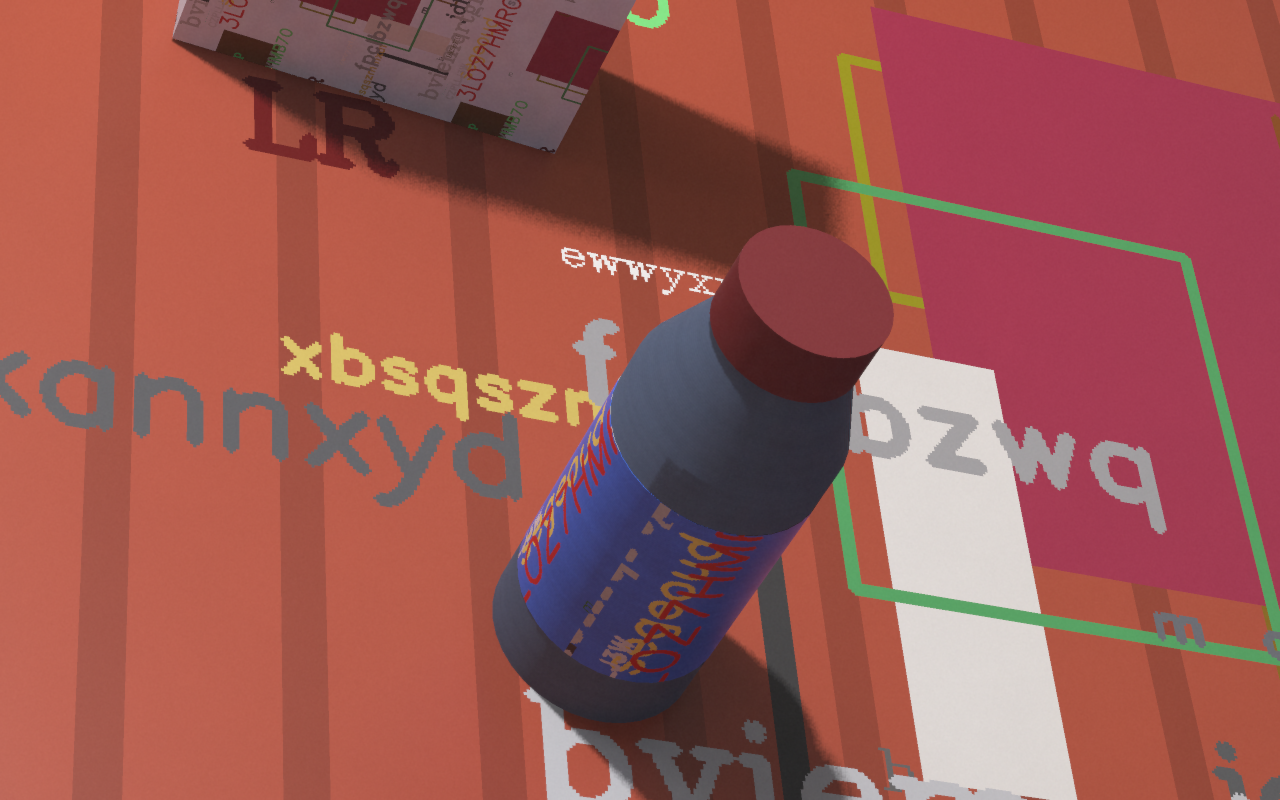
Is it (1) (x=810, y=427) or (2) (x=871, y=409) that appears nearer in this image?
(1) (x=810, y=427)

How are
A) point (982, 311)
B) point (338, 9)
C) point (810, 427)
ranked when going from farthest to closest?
point (982, 311)
point (338, 9)
point (810, 427)

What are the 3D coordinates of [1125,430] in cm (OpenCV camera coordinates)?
(11.3, 0.7, 72.1)

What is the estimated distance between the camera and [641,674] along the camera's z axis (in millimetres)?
599

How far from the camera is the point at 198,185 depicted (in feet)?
2.16

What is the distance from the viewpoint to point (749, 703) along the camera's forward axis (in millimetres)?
628

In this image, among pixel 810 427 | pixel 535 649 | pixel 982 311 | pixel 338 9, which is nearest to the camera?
pixel 810 427

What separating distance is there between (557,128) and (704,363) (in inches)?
6.28

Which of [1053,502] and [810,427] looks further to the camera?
[1053,502]

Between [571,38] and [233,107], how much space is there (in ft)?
0.25

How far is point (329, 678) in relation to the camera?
0.59m

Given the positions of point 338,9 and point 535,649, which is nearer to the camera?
point 535,649

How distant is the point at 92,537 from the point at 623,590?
0.10 m

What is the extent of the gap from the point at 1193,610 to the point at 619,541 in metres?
0.17

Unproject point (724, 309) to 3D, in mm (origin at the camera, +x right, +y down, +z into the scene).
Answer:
(15, -16, 546)

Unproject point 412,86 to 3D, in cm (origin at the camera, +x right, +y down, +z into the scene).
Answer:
(-5.1, -7.0, 69.0)

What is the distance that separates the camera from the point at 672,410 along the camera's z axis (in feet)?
1.82

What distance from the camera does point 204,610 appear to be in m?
0.59

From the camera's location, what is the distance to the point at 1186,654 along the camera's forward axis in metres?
0.68

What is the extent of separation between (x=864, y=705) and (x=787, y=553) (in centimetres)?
3.8

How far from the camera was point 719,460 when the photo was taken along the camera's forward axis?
554 mm

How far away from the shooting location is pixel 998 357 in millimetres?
720
